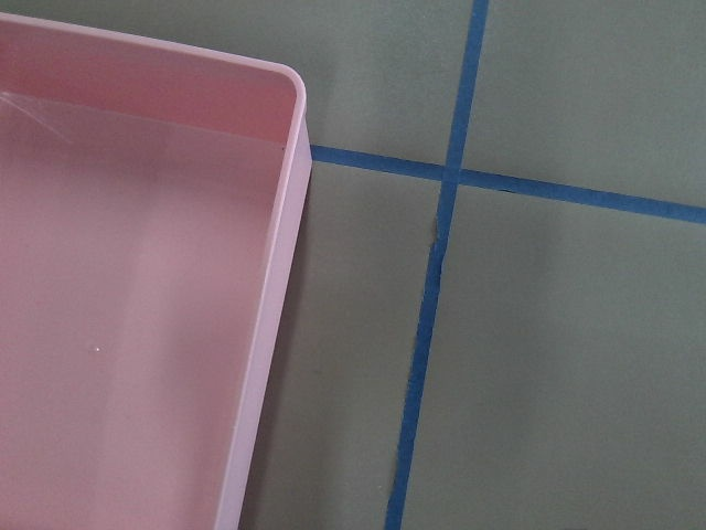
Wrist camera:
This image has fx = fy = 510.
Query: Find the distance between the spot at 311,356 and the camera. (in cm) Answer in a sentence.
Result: Its depth is about 32.6 centimetres.
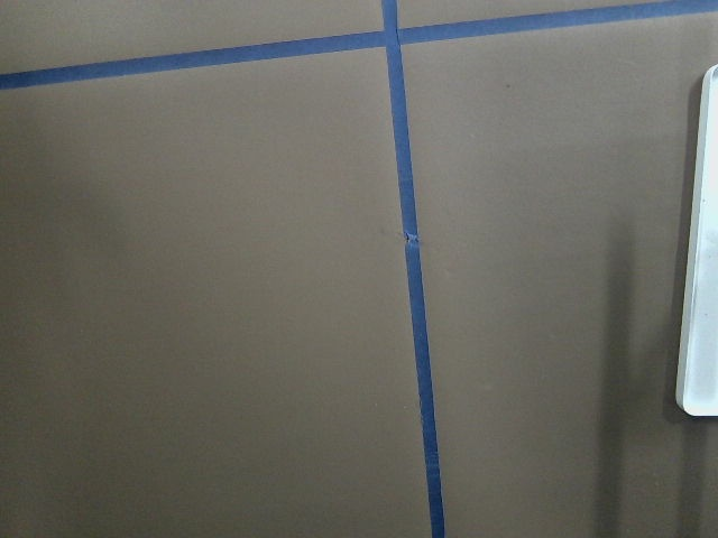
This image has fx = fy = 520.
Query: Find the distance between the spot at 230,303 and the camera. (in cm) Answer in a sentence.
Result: Its depth is about 36.5 centimetres.
